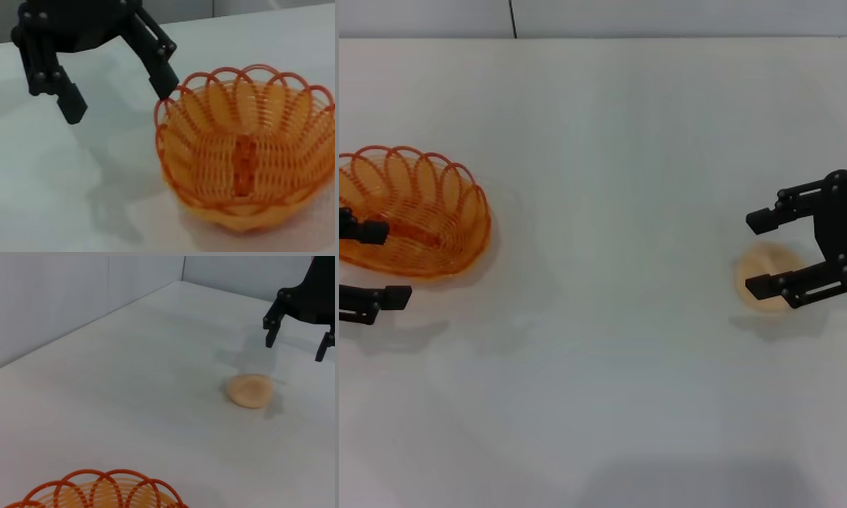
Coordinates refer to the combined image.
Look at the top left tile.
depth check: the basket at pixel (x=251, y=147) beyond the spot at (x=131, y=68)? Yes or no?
No
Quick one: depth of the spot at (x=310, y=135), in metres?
Roughly 0.526 m
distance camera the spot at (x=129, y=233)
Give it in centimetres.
Roughly 46.1 cm
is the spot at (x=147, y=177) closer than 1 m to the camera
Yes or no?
Yes
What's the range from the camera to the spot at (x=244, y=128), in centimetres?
Roughly 55.7 cm
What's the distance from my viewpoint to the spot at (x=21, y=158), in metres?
Roughly 0.544 m
